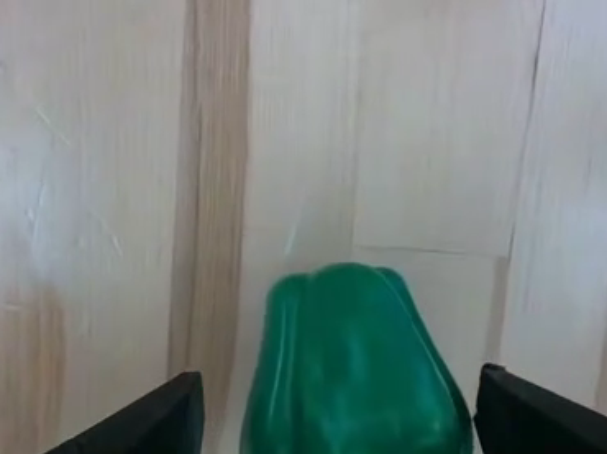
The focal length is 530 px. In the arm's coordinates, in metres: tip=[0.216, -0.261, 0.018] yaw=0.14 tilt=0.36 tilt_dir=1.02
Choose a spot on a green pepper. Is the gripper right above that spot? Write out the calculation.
Green pepper: at (355, 407)
Spot straight below the gripper: (336, 393)
Gap right in the picture ≈ 0.000 m
Gap up in the picture ≈ 0.000 m
Picture right, in the arm's axes = (cos(yaw), sin(yaw)) = (cos(0.14), sin(0.14)) = (0.990, 0.140)
Picture up, in the arm's axes = (-sin(yaw), cos(yaw)) = (-0.140, 0.990)
Move = gap right · picture right + gap up · picture up = 0.000 · (0.990, 0.140) + 0.000 · (-0.140, 0.990) = (0.000, 0.000) m
Goal = tip + move = (0.216, -0.261) + (0.000, 0.000) = (0.216, -0.261) m
Length of the move = √(0.000² + 0.000²) = 0.000 m
Lined up (within 0.02 m)? 0.000 < 0.02, so yes
